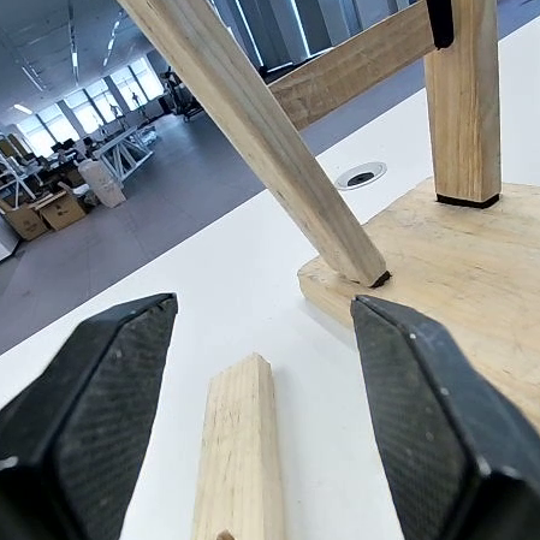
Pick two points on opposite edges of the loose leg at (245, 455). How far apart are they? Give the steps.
True size: about 3.8 cm
Opposite edges: (200, 455), (279, 455)
Size in pixels = 279 - 200 = 79 px
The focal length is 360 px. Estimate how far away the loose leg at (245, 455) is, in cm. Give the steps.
Distance = focal length * true size / size in pixels = 360 * 3.8 / 79 = 17.3 cm
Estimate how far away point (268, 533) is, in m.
0.141
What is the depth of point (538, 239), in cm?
18.7
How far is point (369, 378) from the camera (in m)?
0.088
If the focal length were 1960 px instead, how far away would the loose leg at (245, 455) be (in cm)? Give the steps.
Distance = focal length * true size / size in pixels = 1960 * 3.8 / 79 = 94.3 cm
